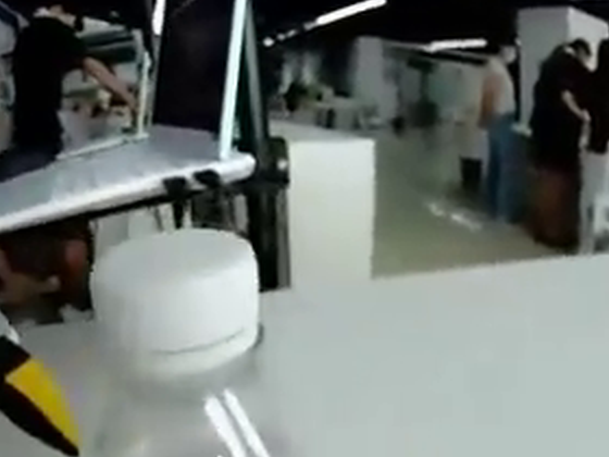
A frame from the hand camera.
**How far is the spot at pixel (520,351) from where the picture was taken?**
1.2ft

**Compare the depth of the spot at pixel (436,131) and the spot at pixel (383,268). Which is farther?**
the spot at pixel (436,131)

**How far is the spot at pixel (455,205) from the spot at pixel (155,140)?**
12.0ft

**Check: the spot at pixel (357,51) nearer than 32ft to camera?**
yes

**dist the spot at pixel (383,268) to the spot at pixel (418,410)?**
7.2ft

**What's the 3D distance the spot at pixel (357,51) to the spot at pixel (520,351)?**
15.2ft

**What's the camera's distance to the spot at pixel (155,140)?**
1.6ft

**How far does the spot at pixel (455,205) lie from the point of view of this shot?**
12.6ft

